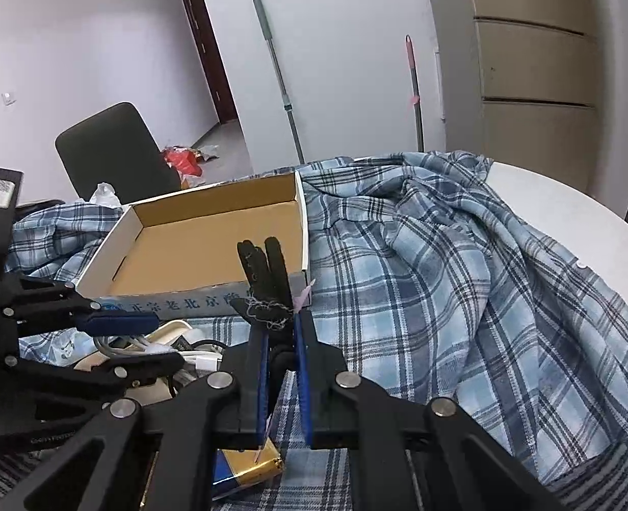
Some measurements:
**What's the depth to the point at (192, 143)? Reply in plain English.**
The camera is 128.4 inches from the point at (192, 143).

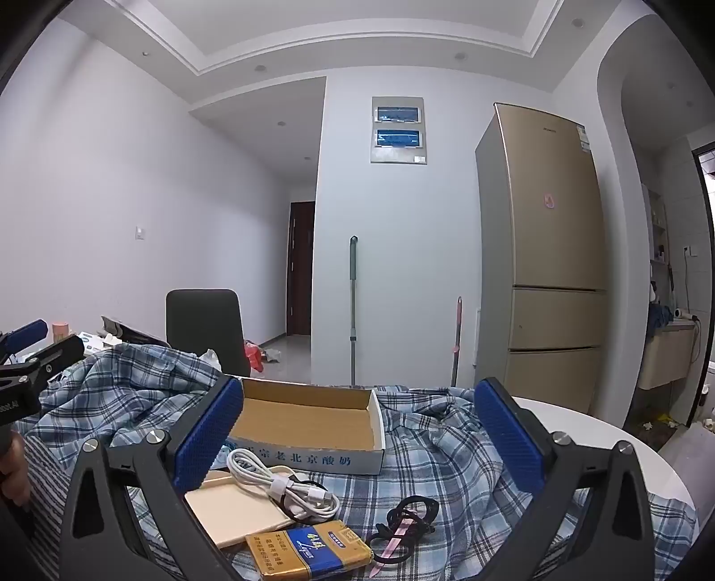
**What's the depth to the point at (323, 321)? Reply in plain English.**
The camera is 60.9 inches from the point at (323, 321).

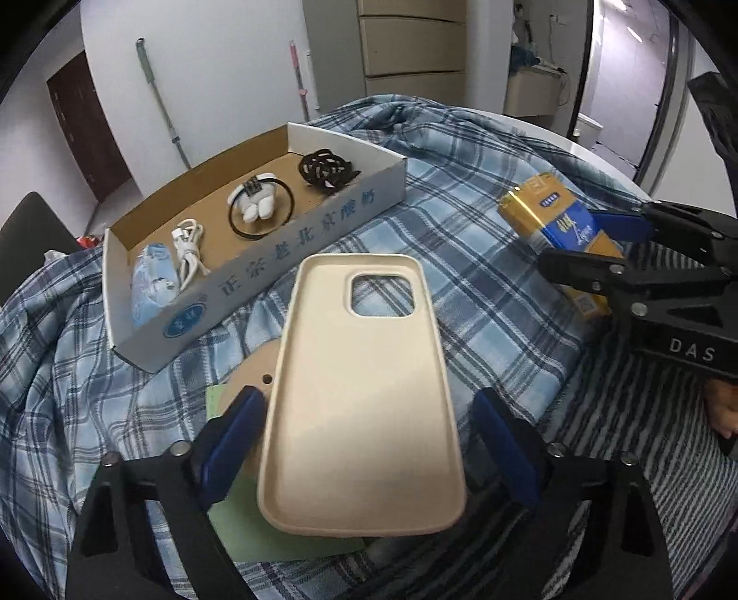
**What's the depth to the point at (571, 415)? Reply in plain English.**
The camera is 3.9 inches from the point at (571, 415).

